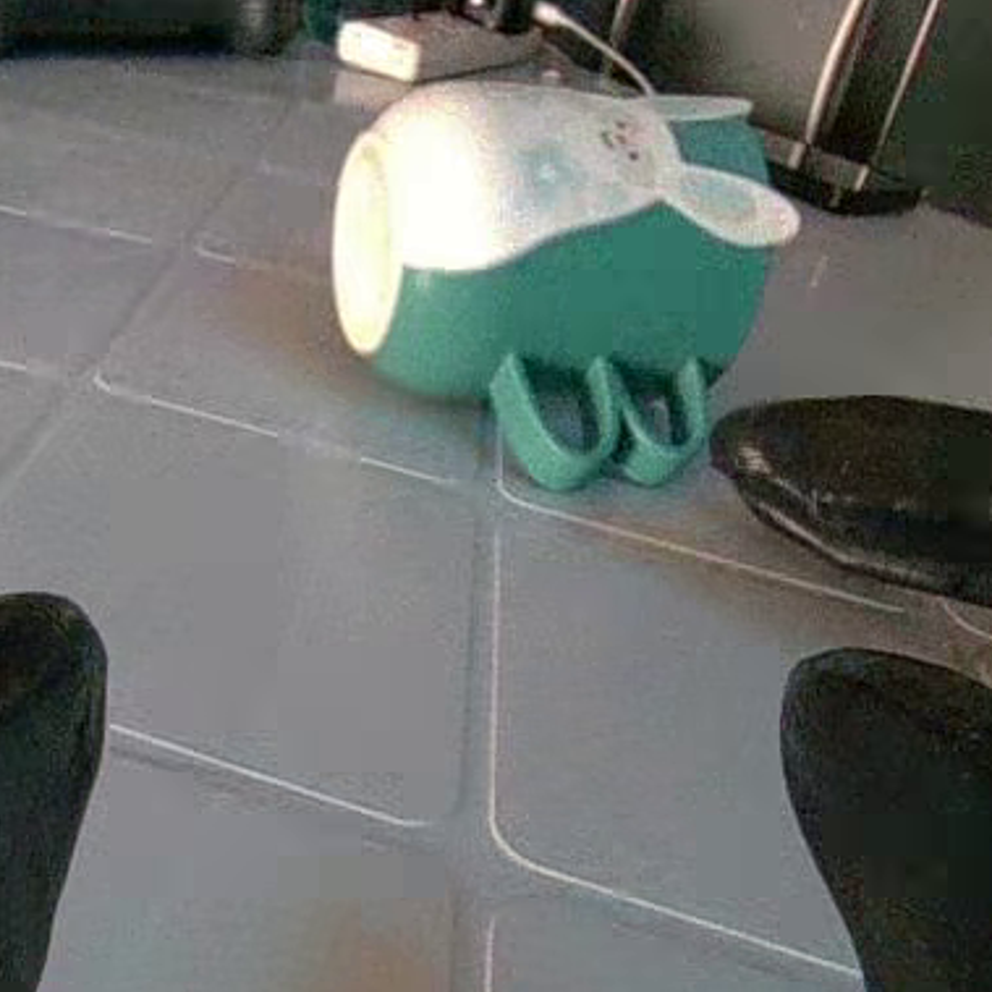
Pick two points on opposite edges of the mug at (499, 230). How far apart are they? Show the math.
Physical span ~ 11.2 cm
Edge pixels: (343, 160), (744, 339)
Span in pixels = sqrt((744 - 343)**2 + (339 - 160)**2) = 439 px
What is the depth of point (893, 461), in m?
0.217
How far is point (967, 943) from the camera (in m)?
0.075
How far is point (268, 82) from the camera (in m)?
0.564
